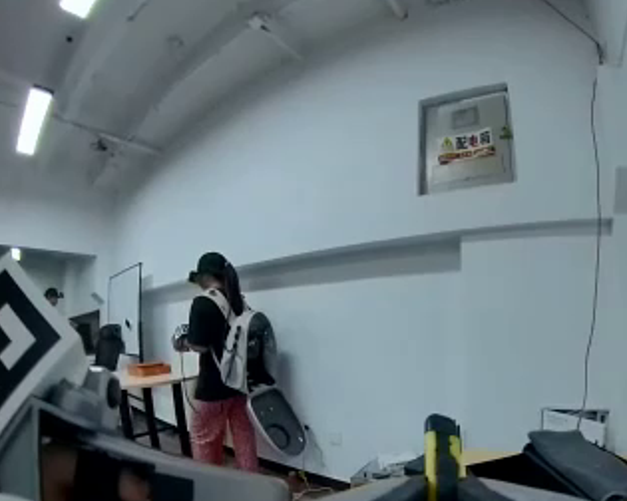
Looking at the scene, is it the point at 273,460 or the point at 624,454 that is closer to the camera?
the point at 624,454

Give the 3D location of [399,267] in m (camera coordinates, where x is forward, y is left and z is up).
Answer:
(1.566, -0.441, -0.079)

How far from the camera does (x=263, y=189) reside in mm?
2247

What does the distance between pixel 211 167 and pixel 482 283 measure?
250.3 cm

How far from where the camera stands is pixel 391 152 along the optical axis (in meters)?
1.59

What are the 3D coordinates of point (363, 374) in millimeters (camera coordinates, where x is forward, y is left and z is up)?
(1570, -244, -679)

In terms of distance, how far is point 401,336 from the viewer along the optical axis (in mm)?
1462

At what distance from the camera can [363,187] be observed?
1.65m

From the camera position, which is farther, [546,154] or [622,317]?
[546,154]

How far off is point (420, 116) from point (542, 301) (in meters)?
1.14

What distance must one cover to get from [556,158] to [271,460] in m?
2.55

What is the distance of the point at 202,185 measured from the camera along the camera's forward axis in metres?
2.93

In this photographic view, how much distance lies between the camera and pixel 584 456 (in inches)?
10.29

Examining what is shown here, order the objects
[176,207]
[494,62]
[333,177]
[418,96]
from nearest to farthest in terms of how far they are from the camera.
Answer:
1. [494,62]
2. [418,96]
3. [333,177]
4. [176,207]

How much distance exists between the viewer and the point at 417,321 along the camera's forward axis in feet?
4.66

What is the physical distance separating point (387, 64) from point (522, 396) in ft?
6.53

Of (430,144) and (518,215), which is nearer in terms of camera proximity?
(518,215)

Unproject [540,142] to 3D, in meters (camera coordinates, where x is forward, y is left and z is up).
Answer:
(1.064, -0.909, 0.538)

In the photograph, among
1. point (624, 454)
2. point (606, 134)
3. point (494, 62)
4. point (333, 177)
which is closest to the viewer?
point (624, 454)

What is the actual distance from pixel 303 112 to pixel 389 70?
2.121ft

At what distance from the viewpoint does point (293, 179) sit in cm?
205.2

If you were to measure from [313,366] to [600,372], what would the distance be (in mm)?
1579

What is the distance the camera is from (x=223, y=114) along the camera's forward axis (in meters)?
2.99
